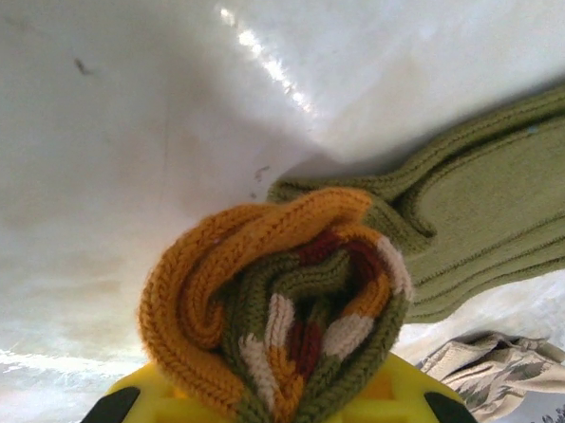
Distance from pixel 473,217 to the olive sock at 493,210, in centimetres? Roughly 0.7 centimetres in a straight line.
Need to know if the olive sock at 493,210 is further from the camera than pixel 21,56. Yep
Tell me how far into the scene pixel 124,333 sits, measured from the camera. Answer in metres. Pixel 124,333 sits about 0.095 metres away.
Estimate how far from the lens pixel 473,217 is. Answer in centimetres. It's roughly 10.8 centimetres from the lens.
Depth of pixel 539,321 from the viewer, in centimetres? Estimated at 26.8 centimetres.
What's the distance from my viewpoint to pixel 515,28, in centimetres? Somewhere near 7.4 centimetres.
